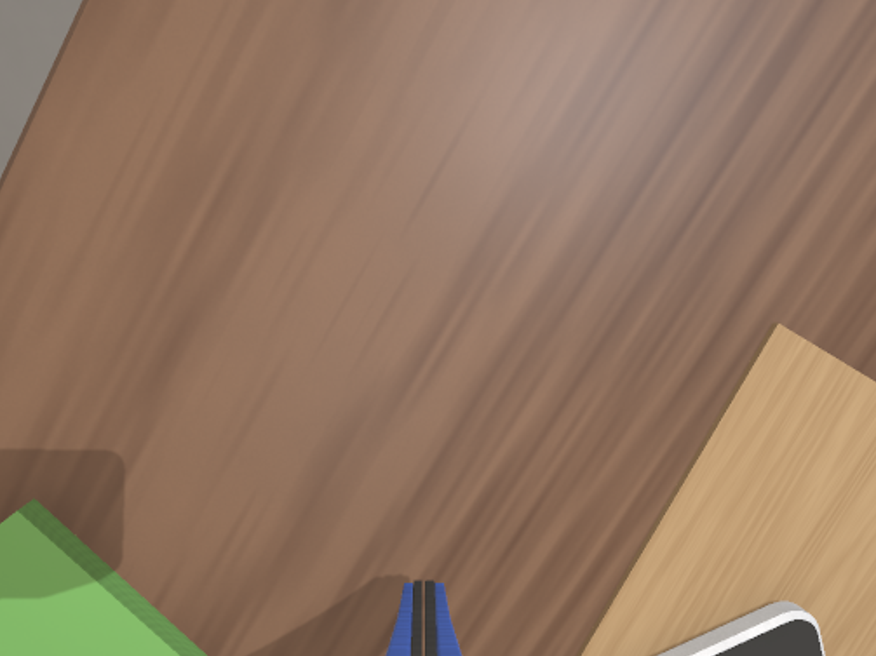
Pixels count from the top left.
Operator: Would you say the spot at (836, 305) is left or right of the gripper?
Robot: right
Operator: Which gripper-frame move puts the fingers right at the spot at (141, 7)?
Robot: left by 5.9 centimeters, up by 13.8 centimeters, forward by 0.8 centimeters
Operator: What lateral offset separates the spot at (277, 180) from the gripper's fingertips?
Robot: left by 3.3 centimeters
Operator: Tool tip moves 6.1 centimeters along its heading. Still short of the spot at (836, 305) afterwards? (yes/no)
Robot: no
